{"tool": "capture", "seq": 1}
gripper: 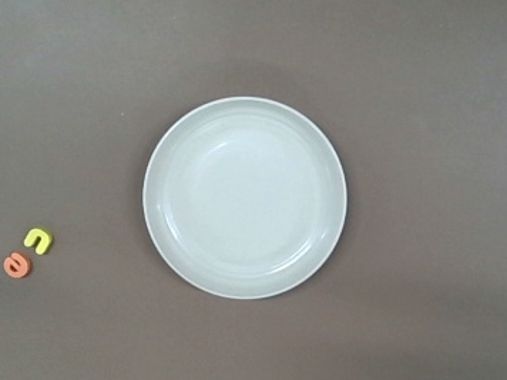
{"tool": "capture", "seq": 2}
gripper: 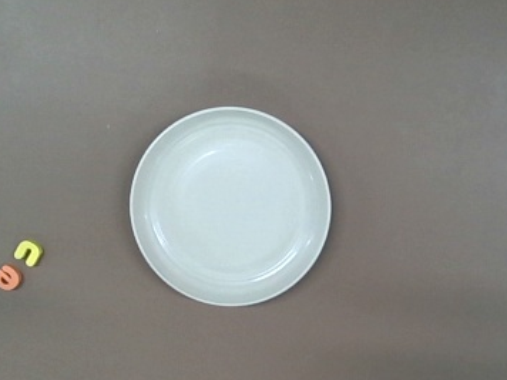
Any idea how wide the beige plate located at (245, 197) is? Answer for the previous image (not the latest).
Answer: 199 millimetres
